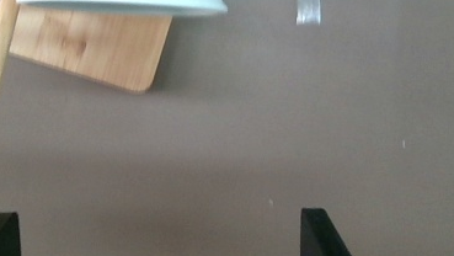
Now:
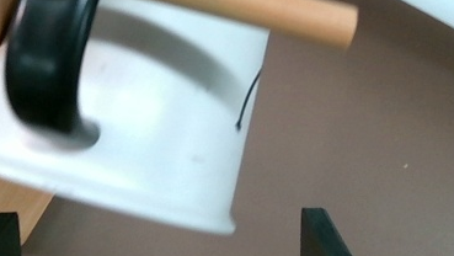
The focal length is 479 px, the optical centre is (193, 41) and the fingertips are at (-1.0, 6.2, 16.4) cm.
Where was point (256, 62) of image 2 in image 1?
out of view
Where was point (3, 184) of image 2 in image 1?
[125, 37]
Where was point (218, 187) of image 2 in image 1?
out of view
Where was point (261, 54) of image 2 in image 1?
out of view
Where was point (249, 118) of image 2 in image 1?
out of view
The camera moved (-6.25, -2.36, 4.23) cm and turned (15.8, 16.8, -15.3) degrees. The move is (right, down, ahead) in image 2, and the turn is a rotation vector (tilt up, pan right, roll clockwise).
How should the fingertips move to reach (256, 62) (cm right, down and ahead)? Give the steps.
Same point in image 1: out of view, so can't triangulate
Estimated depth ~ 15.6 cm
Right of the camera = (x - centre x) * depth / focal length = (256 - 193) * 15.6 / 479 = 2.1 cm
Down from the camera = (y - centre y) * depth / focal length = (62 - 41) * 15.6 / 479 = 0.7 cm
From the fingertips = (right, down, depth) - fingertips = (2.1, 0.7, 15.6) - (-1.0, 6.2, 16.4) = (3.1, -5.5, -0.8) cm
Between the fingers? no
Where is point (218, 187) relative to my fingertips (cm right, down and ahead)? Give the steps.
Same point in image 1: out of view, so can't triangulate
Estimated depth ~ 13.7 cm
Right of the camera = (x - centre x) * depth / focal length = (218 - 193) * 13.7 / 479 = 0.7 cm
Down from the camera = (y - centre y) * depth / focal length = (187 - 41) * 13.7 / 479 = 4.2 cm
From the fingertips = (right, down, depth) - fingertips = (0.7, 4.2, 13.7) - (-1.0, 6.2, 16.4) = (1.7, -2.0, -2.7) cm
Between the fingers? no
